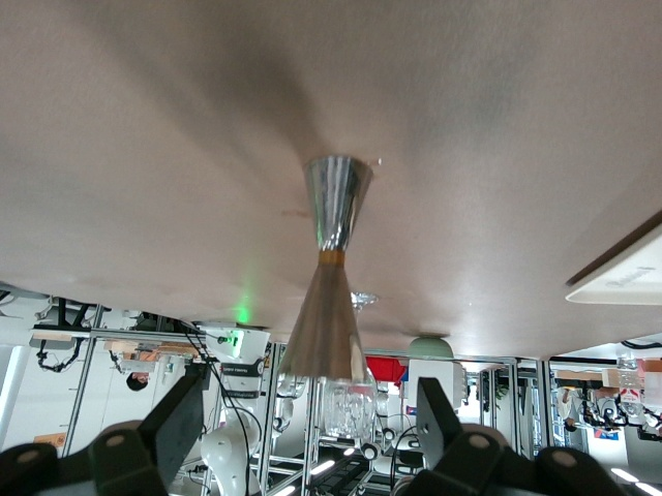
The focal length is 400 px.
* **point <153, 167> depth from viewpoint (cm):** 24.5
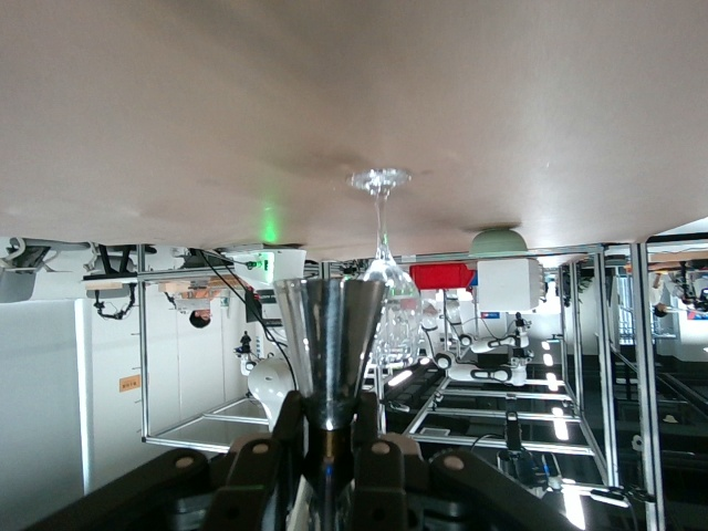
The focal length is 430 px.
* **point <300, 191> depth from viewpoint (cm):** 51.1
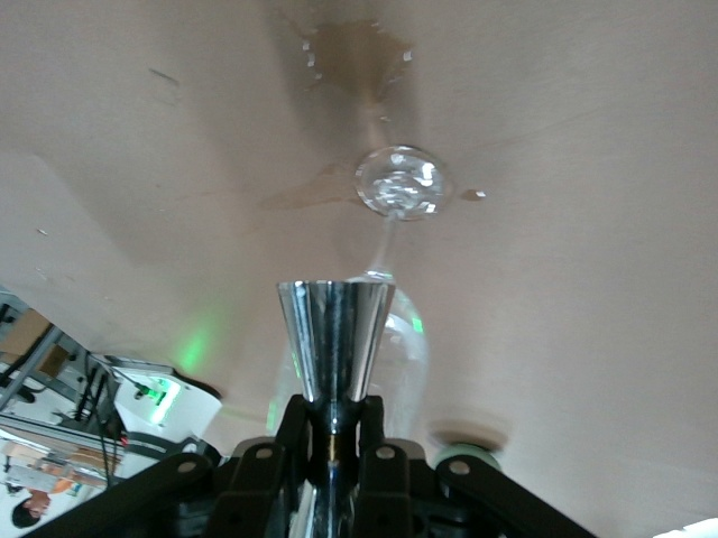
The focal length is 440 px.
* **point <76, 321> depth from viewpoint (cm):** 71.7
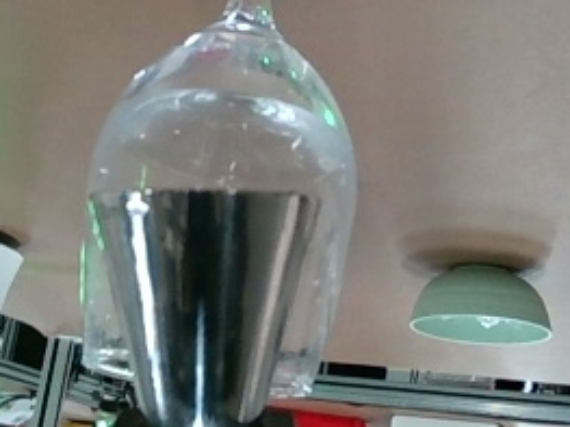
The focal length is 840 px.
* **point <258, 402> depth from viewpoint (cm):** 14.5
